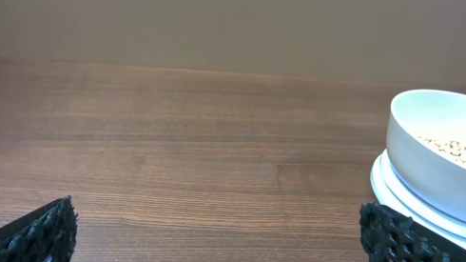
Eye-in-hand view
### What left-right shift would put the TCP in line with the white bowl at <444, 115>?
0.256 m right

### Forward gap along the gripper's pointing direction between gripper tips and the white bowl at <444, 115>?
0.249 m

